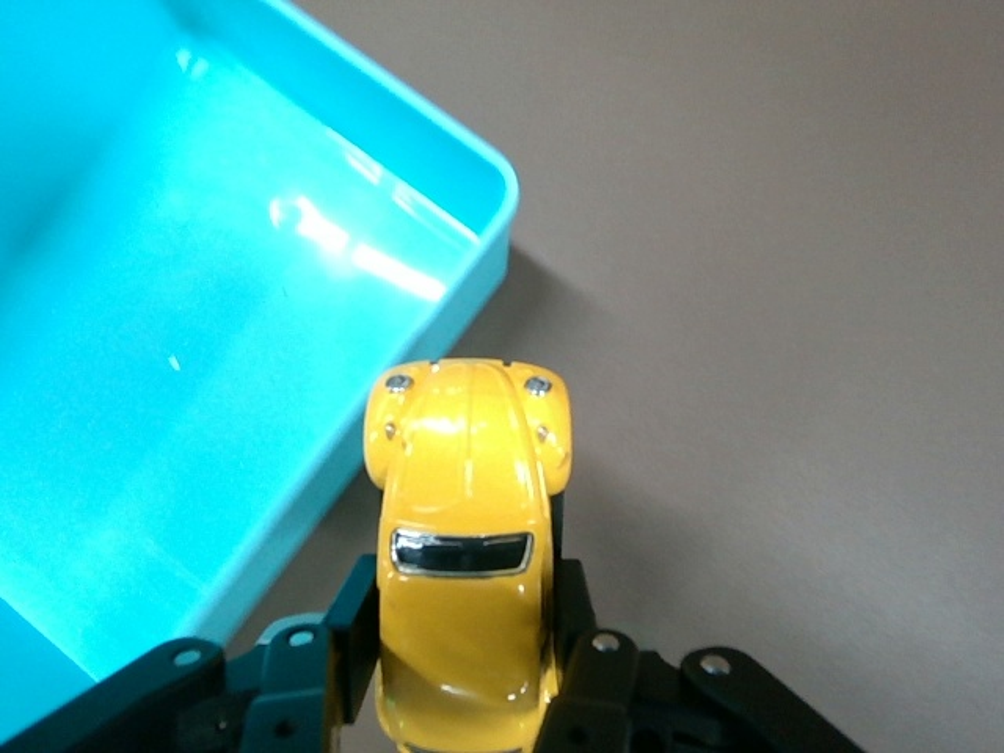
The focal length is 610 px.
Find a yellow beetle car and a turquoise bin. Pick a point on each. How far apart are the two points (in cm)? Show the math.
Yellow beetle car: at (468, 435), depth ~ 13.0 cm
Turquoise bin: at (245, 223), depth ~ 31.6 cm
Gap in the image plane ~ 15.9 cm
Depth gap = 31.6 - 13.0 = 18.6 cm
Total distance = sqrt(gap in the image plane**2 + depth gap**2) = sqrt(15.9**2 + 18.6**2) = 24.5 cm
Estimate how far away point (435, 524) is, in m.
0.125
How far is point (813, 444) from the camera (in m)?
0.290
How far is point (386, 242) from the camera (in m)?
0.310
